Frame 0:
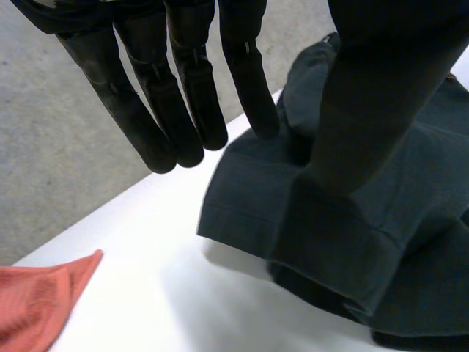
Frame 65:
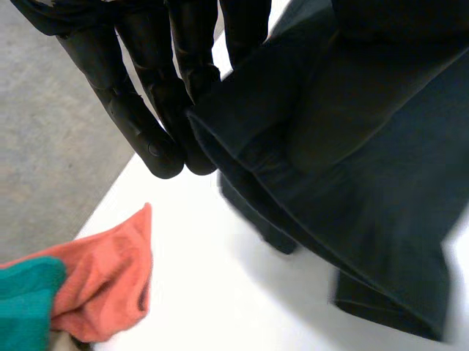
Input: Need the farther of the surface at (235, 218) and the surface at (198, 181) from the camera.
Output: The surface at (198, 181), I'd say.
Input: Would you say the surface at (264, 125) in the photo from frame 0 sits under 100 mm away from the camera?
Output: No.
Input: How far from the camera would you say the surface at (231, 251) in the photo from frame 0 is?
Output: The surface at (231, 251) in the photo from frame 0 sits about 329 mm away.
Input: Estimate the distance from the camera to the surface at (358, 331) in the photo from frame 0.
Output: Looks like 209 mm.
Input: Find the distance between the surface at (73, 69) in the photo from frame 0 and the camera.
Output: 565 mm or so.
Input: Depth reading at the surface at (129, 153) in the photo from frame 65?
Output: Somewhere near 802 mm.
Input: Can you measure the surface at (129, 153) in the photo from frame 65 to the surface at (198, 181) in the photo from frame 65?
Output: Estimated: 408 mm.
